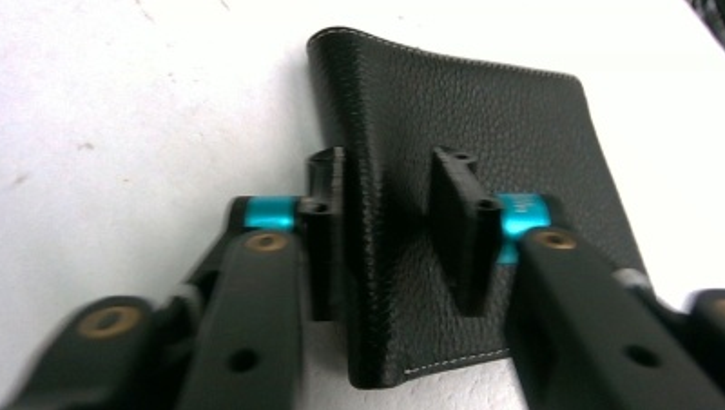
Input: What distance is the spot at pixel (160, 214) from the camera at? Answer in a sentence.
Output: The spot at pixel (160, 214) appears at a camera distance of 92 mm.
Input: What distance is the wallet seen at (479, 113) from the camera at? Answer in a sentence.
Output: The wallet seen at (479, 113) appears at a camera distance of 123 mm.
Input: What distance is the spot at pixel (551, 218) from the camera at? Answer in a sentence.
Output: The spot at pixel (551, 218) appears at a camera distance of 80 mm.
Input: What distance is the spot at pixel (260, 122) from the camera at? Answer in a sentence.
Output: The spot at pixel (260, 122) appears at a camera distance of 112 mm.
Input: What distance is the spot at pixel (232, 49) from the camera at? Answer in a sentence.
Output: The spot at pixel (232, 49) appears at a camera distance of 117 mm.
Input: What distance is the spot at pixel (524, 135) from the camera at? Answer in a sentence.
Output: The spot at pixel (524, 135) appears at a camera distance of 129 mm.
